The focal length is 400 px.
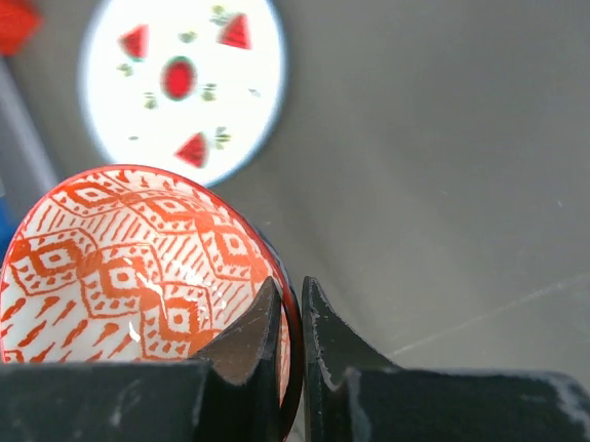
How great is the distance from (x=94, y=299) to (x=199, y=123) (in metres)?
0.227

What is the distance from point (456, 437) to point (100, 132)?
1.376 feet

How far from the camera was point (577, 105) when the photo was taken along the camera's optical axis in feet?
0.903

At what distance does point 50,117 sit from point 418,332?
421 mm

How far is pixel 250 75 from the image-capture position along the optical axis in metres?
0.342

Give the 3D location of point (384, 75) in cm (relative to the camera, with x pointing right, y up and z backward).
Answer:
(7.0, 11.5, -31.6)

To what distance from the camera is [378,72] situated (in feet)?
1.043

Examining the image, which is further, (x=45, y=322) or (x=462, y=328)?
(x=462, y=328)

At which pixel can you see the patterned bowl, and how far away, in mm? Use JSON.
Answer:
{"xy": [130, 269], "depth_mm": 173}

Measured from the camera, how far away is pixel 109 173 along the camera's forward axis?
0.460 feet

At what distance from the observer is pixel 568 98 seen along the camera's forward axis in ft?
0.908

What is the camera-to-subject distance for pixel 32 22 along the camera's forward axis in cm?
42.1

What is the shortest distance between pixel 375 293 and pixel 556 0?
248 millimetres

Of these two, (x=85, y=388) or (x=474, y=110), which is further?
(x=474, y=110)

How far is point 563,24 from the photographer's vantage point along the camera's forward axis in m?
0.276

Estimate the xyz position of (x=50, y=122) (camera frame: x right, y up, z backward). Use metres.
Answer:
(-0.256, 0.103, -0.427)

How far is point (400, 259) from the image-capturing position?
12.50 inches
